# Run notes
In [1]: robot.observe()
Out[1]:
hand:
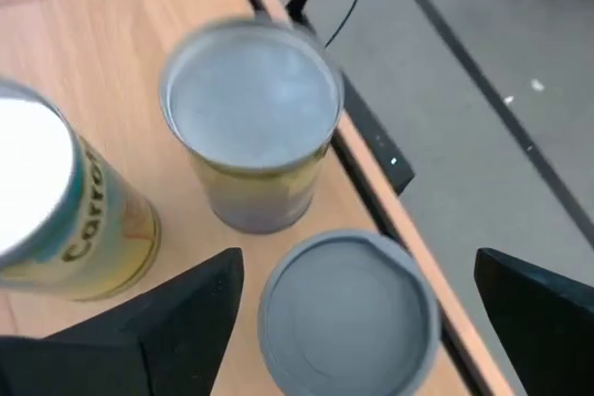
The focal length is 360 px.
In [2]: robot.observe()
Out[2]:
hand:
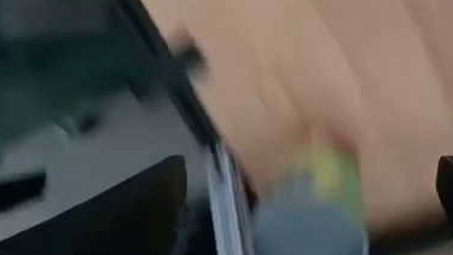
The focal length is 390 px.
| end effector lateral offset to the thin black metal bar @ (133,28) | 0.111 meters to the left |
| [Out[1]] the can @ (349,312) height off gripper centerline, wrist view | 0.028 meters down |
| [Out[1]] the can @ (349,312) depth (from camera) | 0.129 meters |
